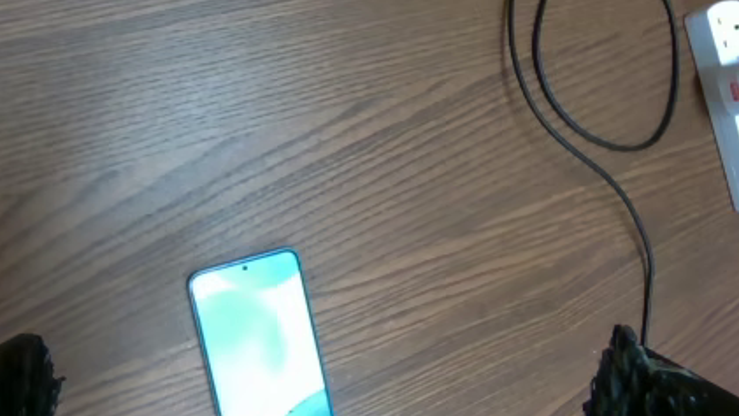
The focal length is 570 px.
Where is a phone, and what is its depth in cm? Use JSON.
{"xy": [246, 294], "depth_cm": 37.7}
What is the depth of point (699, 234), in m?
0.55
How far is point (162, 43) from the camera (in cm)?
37.3
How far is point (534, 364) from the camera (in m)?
0.47
